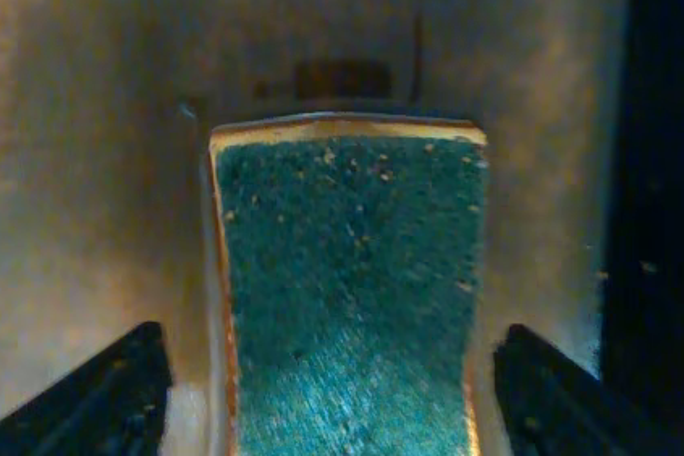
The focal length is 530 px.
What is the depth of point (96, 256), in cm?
12.1
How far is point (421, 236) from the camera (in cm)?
9.1
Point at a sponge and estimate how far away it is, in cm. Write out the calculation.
Location: (351, 207)
Opposite edges: (228, 291), (474, 289)
Apparent size = √((474 − 228)² + (291 − 289)²) = 246 px
Physical size ≈ 4.3 cm
Distance from the camera = focal length × physical size / apparent size = 530 × 4.3 / 246 = 9.3 cm
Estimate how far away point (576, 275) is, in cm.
12.5
